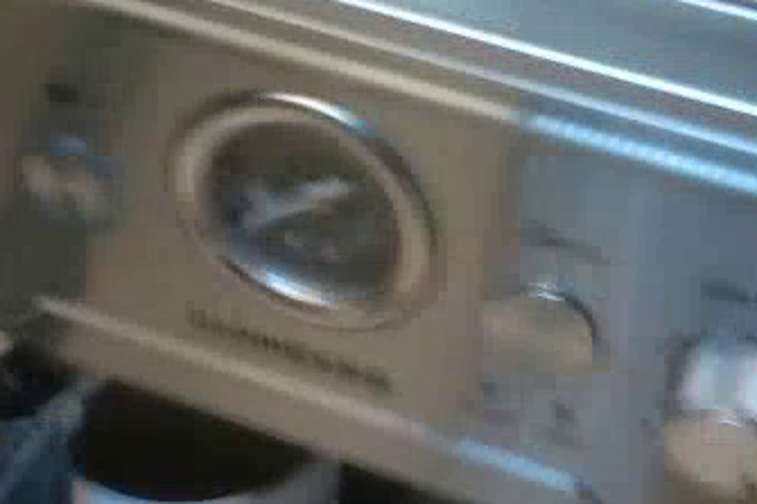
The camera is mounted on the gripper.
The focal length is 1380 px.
How wide do my fingers need to spread to hold the round button at (x=538, y=326) (centimetres)? 2 centimeters.
What does the gauge measure across (centimetres)? 5 centimeters.
